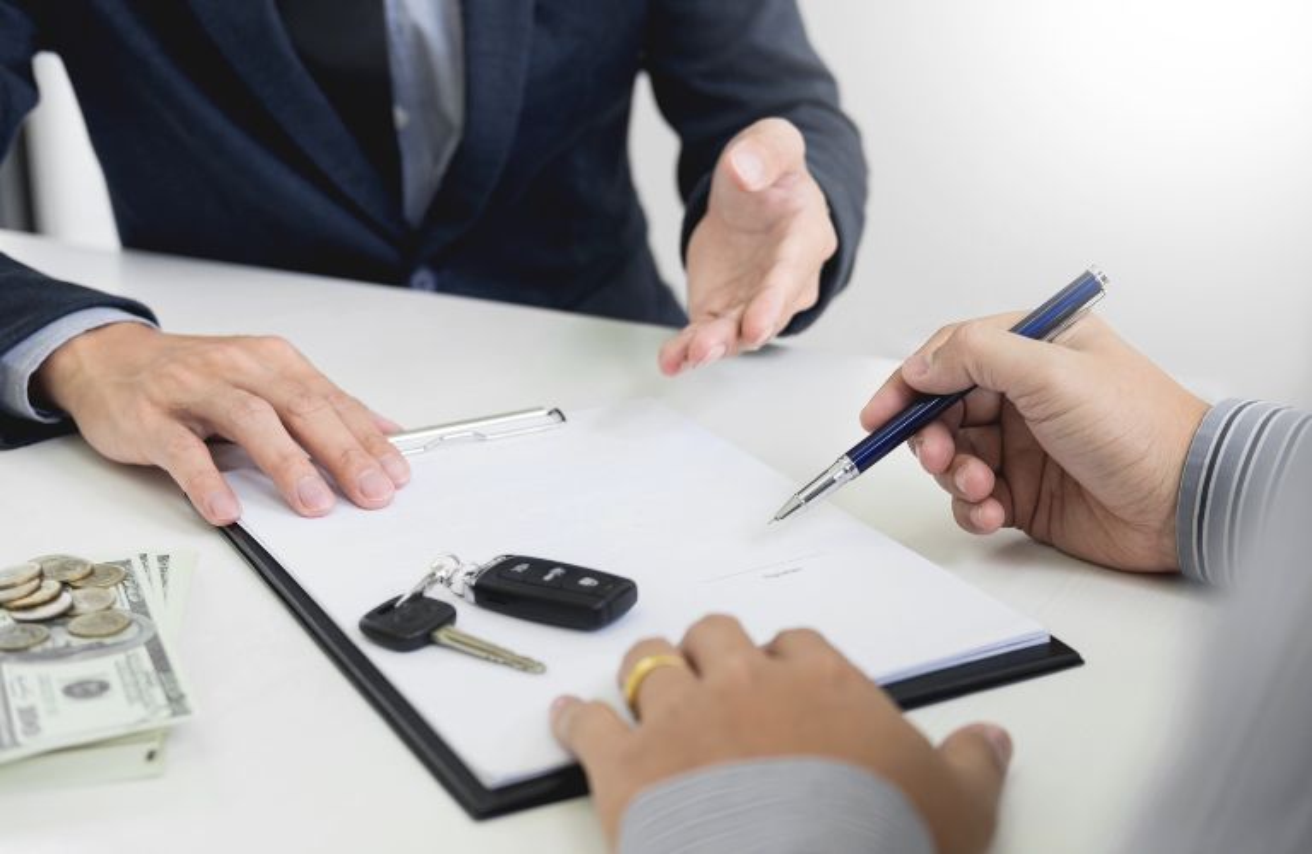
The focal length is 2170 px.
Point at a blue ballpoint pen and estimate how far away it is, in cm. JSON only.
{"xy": [935, 405], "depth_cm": 82.5}
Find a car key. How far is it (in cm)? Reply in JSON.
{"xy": [538, 590], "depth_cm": 72.4}
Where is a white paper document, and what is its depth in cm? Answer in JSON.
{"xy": [627, 532], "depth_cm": 79.3}
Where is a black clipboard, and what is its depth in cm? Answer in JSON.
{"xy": [571, 777], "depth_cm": 65.2}
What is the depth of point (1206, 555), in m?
0.79
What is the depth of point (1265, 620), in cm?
53.7
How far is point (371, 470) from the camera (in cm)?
82.1
